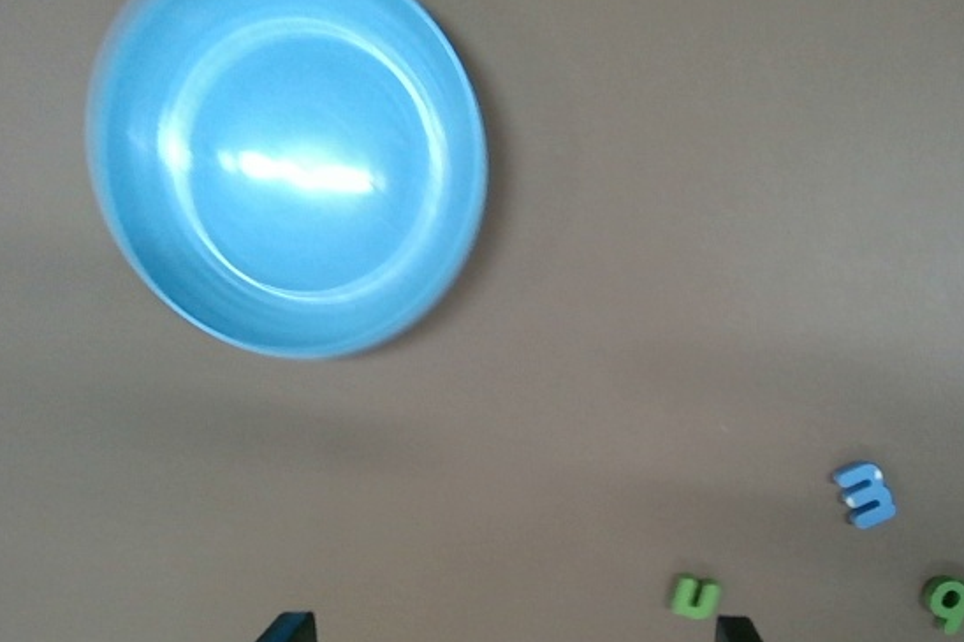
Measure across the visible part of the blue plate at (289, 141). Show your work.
True span ≈ 19.7 cm
Edge pixels: (90, 161), (486, 161)
Span in the image = 486 − 90 = 396 px
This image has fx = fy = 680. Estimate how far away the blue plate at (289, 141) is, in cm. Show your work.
Depth = focal length × true span / span in the image = 680 × 19.7 / 396 = 33.8 cm
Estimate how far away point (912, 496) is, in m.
0.392
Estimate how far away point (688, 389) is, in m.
0.381
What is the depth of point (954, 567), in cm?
39.9
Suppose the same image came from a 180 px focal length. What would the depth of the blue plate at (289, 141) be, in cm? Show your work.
Depth = focal length × true span / span in the image = 180 × 19.7 / 396 = 9.0 cm
